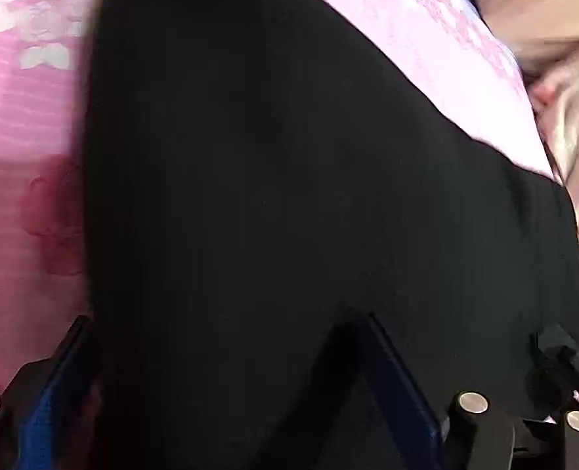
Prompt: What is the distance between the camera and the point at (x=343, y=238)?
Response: About 13.5 cm

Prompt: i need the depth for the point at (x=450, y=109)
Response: About 34.6 cm

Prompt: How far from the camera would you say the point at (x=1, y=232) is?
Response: About 9.8 cm

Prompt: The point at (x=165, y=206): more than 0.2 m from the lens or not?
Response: No

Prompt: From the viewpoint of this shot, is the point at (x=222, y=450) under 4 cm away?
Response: No

